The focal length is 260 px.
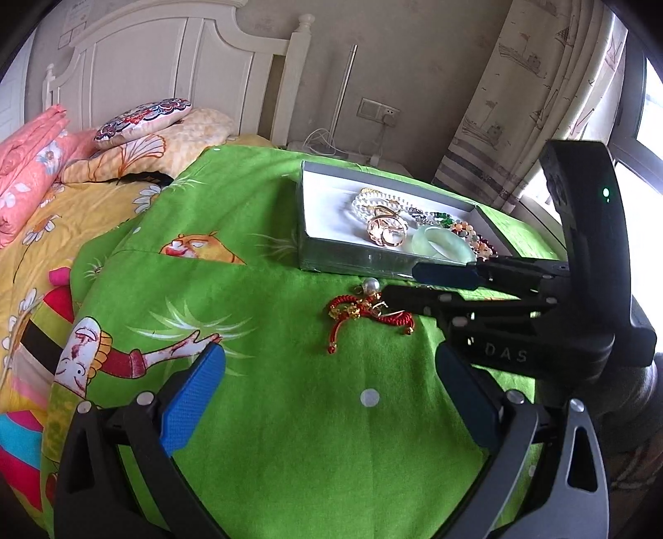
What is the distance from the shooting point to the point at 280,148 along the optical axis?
913 mm

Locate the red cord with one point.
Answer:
(364, 313)

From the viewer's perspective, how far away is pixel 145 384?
0.105 meters

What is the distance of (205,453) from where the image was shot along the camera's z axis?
0.091 m

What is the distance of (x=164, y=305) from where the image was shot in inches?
5.59

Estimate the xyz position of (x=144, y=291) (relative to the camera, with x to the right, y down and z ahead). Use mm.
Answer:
(-131, 13, 144)

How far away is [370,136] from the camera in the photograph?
973mm

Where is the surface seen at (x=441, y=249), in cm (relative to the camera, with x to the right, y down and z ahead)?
(12.9, -2.7, 27.6)

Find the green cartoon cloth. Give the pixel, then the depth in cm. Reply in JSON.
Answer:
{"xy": [291, 413], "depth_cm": 12.0}

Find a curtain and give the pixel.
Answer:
(538, 104)

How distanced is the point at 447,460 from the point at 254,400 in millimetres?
120

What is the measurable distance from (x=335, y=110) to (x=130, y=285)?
1.011 meters

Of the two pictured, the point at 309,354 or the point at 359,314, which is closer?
the point at 309,354

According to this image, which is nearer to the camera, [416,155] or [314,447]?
[314,447]

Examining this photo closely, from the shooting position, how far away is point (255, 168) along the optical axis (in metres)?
0.323

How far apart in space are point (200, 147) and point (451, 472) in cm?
84.5

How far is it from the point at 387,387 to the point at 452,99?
119.3cm

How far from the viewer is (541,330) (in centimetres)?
7.4

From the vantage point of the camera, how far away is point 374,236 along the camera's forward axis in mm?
245

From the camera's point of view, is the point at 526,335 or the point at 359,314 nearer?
the point at 526,335
